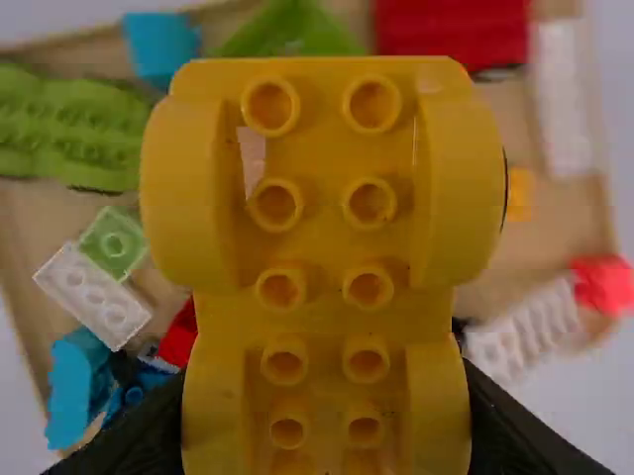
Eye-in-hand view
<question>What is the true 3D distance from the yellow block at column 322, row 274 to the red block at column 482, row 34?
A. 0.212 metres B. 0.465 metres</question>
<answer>A. 0.212 metres</answer>
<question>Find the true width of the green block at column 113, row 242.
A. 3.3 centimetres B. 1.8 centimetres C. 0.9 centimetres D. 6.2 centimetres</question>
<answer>A. 3.3 centimetres</answer>
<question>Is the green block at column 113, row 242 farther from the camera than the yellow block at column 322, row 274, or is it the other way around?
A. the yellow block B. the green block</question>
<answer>B. the green block</answer>
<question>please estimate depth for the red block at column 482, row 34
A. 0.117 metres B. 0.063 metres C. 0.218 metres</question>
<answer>C. 0.218 metres</answer>
